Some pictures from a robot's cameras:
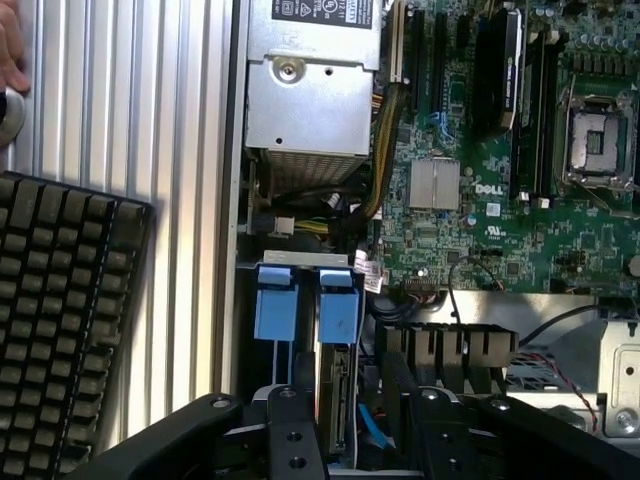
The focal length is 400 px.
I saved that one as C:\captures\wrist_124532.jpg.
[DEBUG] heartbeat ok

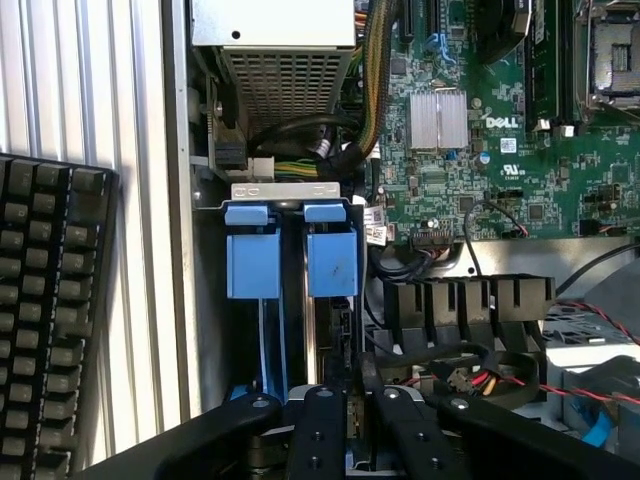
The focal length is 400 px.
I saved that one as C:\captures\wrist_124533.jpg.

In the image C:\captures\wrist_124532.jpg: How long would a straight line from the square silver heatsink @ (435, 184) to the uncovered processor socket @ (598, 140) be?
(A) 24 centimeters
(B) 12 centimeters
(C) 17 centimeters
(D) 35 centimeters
(C) 17 centimeters

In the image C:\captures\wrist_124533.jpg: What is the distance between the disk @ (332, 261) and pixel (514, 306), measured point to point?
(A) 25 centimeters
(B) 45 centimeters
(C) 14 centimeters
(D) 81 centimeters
(C) 14 centimeters

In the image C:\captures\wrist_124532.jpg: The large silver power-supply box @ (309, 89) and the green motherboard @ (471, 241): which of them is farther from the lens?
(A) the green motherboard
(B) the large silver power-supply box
(A) the green motherboard

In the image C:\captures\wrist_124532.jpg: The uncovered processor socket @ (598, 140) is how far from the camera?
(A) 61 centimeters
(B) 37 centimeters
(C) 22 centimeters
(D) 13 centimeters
(B) 37 centimeters

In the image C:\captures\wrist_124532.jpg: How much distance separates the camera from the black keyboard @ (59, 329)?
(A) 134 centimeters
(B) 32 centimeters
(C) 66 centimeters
(B) 32 centimeters

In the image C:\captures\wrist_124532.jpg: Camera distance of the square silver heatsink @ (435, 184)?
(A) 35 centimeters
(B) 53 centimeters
(A) 35 centimeters

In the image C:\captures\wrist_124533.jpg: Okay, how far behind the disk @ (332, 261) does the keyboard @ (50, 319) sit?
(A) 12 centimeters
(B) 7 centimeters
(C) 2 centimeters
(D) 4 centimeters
(A) 12 centimeters

